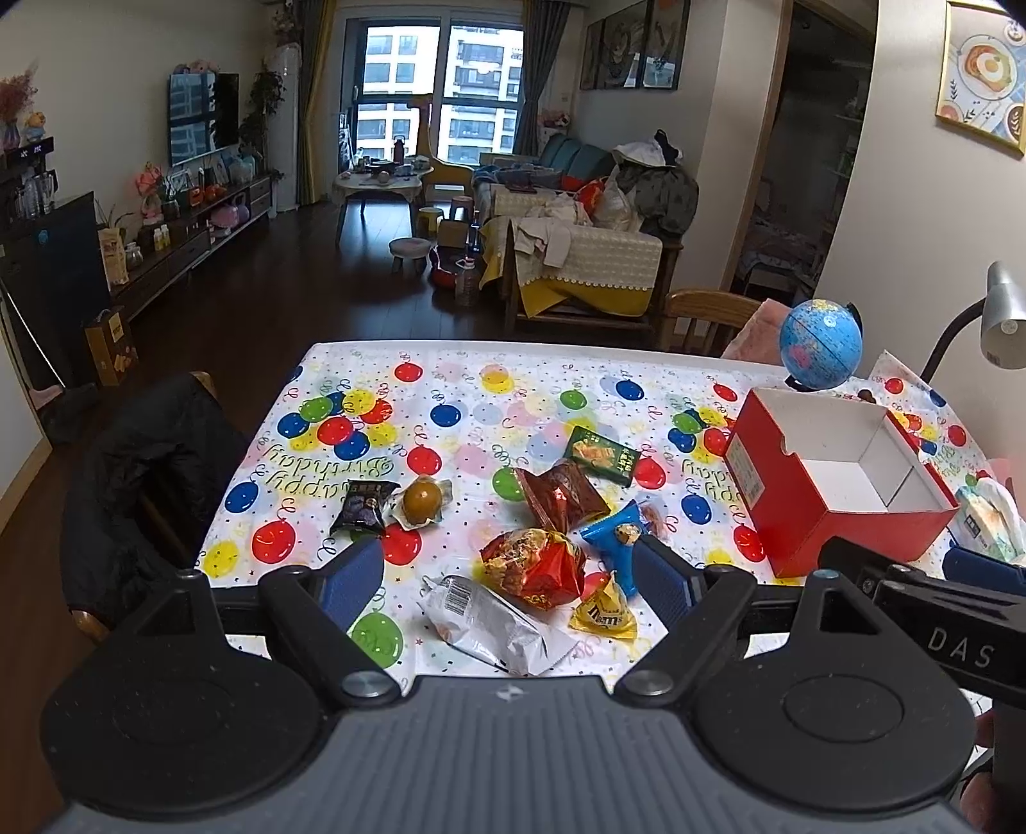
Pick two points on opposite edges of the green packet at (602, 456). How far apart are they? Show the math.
Physical span ≈ 8.3 cm
Edge pixels: (568, 440), (633, 470)
Span in the image = √((633 − 568)² + (470 − 440)²) = 72 px
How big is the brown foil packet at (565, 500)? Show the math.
Physical span ≈ 6.5 cm
Edge pixels: (551, 468), (577, 528)
Span in the image = √((577 − 551)² + (528 − 468)²) = 65 px
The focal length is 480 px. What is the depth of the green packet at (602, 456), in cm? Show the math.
Distance = focal length × physical span ÷ span in the image = 480 × 8.3 ÷ 72 = 55.3 cm
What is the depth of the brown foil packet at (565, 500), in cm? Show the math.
Distance = focal length × physical span ÷ span in the image = 480 × 6.5 ÷ 65 = 48.0 cm
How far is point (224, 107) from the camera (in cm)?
280.2
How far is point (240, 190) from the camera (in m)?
3.04
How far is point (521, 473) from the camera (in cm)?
47.2
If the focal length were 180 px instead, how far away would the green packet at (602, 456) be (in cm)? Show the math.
Distance = focal length × physical span ÷ span in the image = 180 × 8.3 ÷ 72 = 20.8 cm
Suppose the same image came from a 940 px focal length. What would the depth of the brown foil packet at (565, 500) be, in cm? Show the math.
Distance = focal length × physical span ÷ span in the image = 940 × 6.5 ÷ 65 = 94.0 cm
